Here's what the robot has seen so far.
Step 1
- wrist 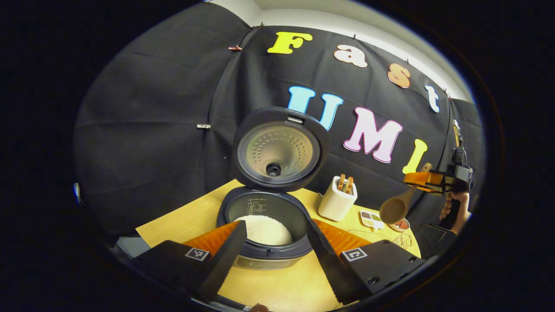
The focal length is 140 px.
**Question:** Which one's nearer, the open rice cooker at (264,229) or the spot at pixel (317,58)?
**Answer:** the open rice cooker at (264,229)

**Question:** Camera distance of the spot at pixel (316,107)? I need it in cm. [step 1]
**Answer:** 74.7 cm

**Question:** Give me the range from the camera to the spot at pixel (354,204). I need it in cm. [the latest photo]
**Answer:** 77.9 cm

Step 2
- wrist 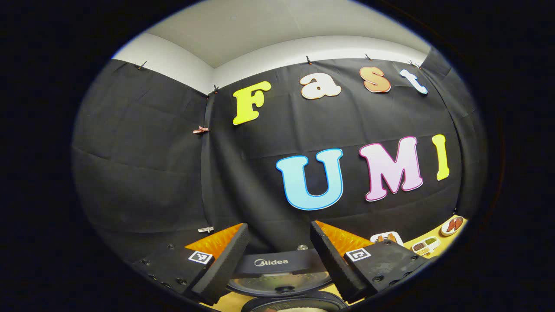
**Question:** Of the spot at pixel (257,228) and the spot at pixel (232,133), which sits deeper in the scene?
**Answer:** the spot at pixel (232,133)

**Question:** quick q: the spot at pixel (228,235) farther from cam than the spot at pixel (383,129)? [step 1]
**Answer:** no

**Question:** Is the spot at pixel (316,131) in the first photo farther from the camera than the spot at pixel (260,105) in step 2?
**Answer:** no

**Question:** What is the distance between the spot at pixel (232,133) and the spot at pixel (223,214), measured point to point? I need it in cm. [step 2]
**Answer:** 59.1 cm

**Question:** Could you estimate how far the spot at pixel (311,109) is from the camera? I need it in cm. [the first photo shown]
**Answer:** 75.9 cm

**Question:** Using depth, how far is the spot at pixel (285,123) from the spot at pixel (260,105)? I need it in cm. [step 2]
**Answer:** 23.3 cm

